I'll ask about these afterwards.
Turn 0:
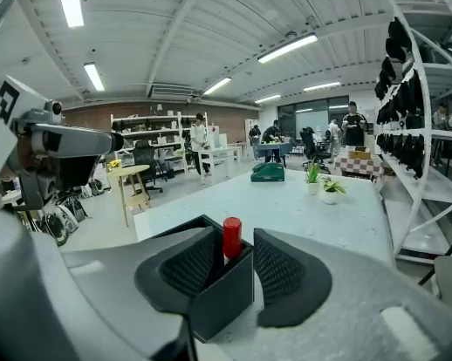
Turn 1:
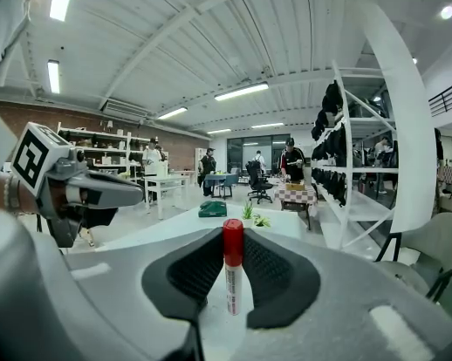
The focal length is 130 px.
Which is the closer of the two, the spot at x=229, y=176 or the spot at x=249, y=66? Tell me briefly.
The spot at x=249, y=66 is nearer the lens.
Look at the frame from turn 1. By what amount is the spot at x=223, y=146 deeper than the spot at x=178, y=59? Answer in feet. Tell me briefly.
I'd say 10.6 ft.
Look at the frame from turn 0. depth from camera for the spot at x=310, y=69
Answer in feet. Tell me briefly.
Maybe 8.2 ft.
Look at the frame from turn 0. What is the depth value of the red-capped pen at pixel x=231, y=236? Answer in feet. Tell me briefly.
0.3 ft or so.
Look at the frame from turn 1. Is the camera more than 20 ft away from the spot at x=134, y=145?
no
